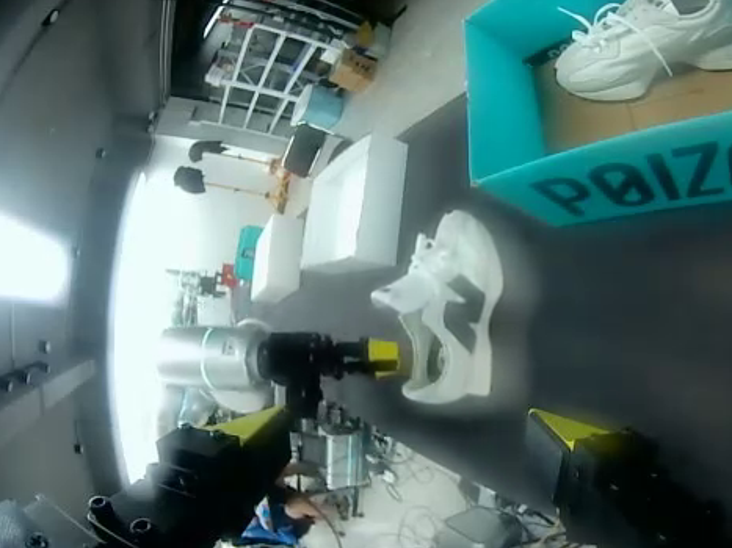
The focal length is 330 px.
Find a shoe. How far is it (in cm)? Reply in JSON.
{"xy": [447, 295], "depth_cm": 44.9}
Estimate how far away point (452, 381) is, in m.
0.433
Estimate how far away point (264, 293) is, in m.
1.353
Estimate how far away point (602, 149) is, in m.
0.205
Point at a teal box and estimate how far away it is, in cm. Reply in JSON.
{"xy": [657, 174], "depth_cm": 21.4}
